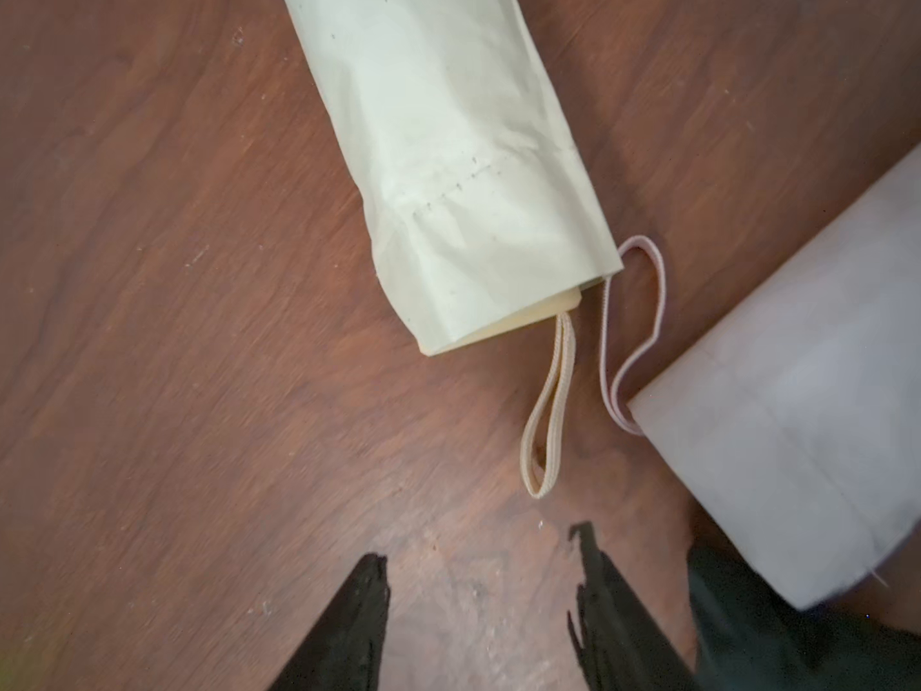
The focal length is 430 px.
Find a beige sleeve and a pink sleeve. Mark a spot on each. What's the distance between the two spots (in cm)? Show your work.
Beige sleeve: at (445, 140), depth ~ 11.6 cm
Pink sleeve: at (881, 327), depth ~ 10.0 cm
Gap across the image ~ 11.3 cm
Depth gap = 11.6 - 10.0 = 1.6 cm
Distance = sqrt(gap across the image**2 + depth gap**2) = sqrt(11.3**2 + 1.6**2) = 11.4 cm
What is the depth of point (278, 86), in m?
0.169
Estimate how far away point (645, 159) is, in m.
0.143
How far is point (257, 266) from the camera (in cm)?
17.1
